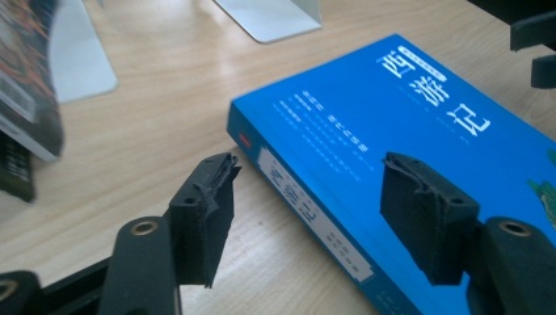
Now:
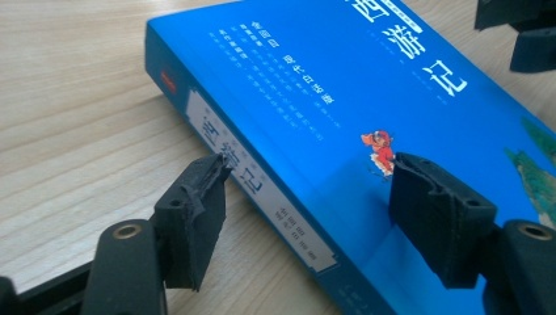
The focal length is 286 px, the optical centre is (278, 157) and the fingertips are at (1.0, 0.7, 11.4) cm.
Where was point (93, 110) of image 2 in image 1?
[192, 161]
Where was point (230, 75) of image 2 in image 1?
[289, 135]
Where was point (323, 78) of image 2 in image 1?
[358, 130]
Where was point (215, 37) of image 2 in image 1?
[277, 107]
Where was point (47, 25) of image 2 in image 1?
[158, 102]
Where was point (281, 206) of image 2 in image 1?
[330, 231]
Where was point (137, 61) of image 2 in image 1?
[217, 121]
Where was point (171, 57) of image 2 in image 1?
[247, 124]
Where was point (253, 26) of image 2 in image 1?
[304, 95]
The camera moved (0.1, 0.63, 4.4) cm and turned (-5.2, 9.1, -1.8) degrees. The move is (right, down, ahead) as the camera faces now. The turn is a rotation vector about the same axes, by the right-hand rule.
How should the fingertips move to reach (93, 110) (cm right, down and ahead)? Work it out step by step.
Same point in image 1: (192, 161)
Lens distortion: small
Without the rotation = (192, 161) rotated by (5.2, -9.1, 1.8) degrees = (139, 131)
Shift in x = 139 − 93 = 46 px
Pixels from centre = 139 − 278 = -139 px
Depth = (focal length × move right − pixels from centre × move ahead) / shift = (286 × 0.1 − (-139) × 4.4) / 46 = (28.6 − (-611.6)) / 46 = 640.2 / 46 = 13.9 cm
Right of the camera = (x − centre x) × depth / focal length = (93 − 278) × 13.9 / 286 = -9.0 cm
Down from the camera = (y − centre y) × depth / focal length = (110 − 157) × 13.9 / 286 = -2.3 cm
Offset = (right, down, depth) − fingertips = (-9.0, -2.3, 13.9) − (1.0, 0.7, 11.4) = (-10.0, -3.0, 2.5) cm
Between the fingers? no
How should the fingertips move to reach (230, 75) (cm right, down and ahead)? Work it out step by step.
Same point in image 1: (289, 135)
Lens distortion: small
Without the rotation = (289, 135) rotated by (5.2, -9.1, 1.8) degrees = (244, 108)
Shift in y = 108 − 75 = 33 px
Pixels from centre = 108 − 157 = -49 px
Depth = (focal length × move down − pixels from centre × move ahead) / shift = (286 × 0.63 − (-49) × 4.4) / 33 = (180.18 − (-215.6)) / 33 = 395.78 / 33 = 12.0 cm
Right of the camera = (x − centre x) × depth / focal length = (230 − 278) × 12.0 / 286 = -2.0 cm
Down from the camera = (y − centre y) × depth / focal length = (75 − 157) × 12.0 / 286 = -3.4 cm
Offset = (right, down, depth) − fingertips = (-2.0, -3.4, 12.0) − (1.0, 0.7, 11.4) = (-3.0, -4.1, 0.6) cm
Between the fingers? no
